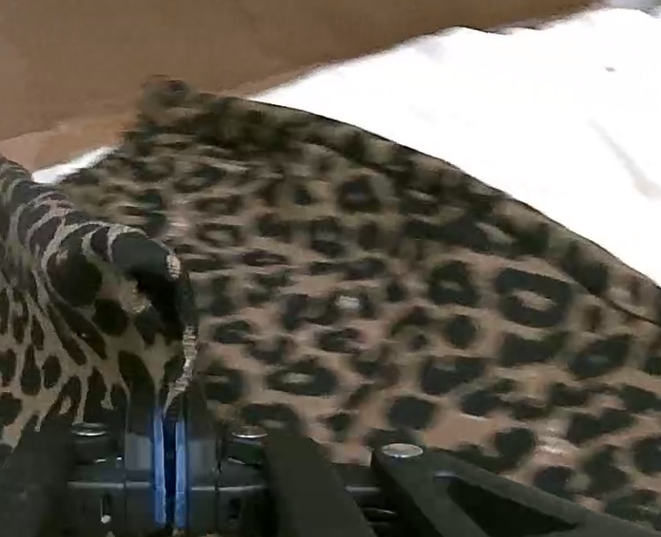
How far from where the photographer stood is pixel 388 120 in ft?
1.287

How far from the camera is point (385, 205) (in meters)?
0.344

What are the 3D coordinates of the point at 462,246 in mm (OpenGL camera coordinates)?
(59, 9, -311)

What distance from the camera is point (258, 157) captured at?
395mm

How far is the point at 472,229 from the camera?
31.2 centimetres

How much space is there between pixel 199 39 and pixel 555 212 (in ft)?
0.958

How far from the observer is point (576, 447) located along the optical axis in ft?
0.799

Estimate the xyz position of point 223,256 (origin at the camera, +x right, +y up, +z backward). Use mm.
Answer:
(-53, 6, -351)

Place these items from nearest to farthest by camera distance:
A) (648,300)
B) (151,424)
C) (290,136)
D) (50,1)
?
1. (151,424)
2. (648,300)
3. (290,136)
4. (50,1)

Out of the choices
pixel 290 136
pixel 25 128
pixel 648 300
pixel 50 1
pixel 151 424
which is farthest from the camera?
pixel 25 128

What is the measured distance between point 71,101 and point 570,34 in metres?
0.390

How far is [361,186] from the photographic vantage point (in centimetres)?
35.4

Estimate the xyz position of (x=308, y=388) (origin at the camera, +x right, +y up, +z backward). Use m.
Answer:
(-0.008, -0.050, -0.293)

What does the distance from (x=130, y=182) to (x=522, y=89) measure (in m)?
0.234

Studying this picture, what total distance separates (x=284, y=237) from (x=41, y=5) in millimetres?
288

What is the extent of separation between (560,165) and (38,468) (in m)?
0.297

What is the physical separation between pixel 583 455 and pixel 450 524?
0.625 ft

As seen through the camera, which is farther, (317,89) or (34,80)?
(34,80)

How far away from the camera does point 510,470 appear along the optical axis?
24.7 centimetres

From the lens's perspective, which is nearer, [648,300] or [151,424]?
[151,424]

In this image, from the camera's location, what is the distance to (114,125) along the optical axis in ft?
1.734

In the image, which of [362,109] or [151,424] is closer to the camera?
[151,424]

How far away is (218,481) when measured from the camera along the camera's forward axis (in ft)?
0.315
